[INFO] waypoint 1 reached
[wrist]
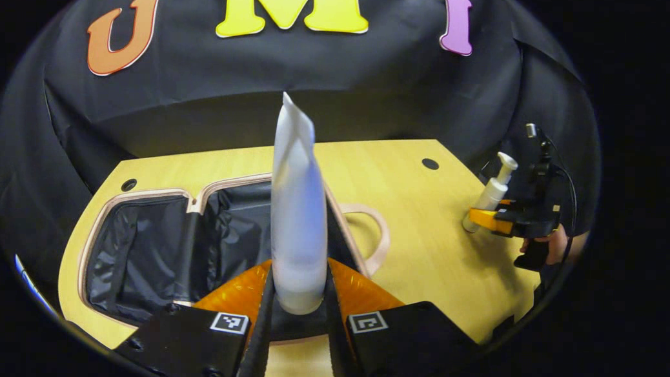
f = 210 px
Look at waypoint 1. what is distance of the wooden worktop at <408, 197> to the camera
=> Around 43.3 cm.
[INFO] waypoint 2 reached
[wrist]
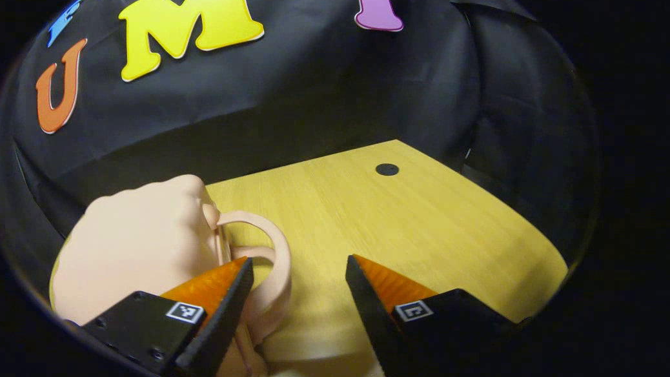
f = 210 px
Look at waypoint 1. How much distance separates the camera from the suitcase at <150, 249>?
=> Around 20.0 cm.
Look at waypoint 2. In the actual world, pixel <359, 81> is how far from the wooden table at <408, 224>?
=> Around 35.0 cm.
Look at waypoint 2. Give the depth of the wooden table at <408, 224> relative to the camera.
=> Around 30.4 cm.
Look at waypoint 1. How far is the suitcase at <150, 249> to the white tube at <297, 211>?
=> Around 29.5 cm.
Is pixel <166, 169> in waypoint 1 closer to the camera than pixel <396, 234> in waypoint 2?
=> No.
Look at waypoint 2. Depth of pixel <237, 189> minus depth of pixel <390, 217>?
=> Around 8.4 cm.
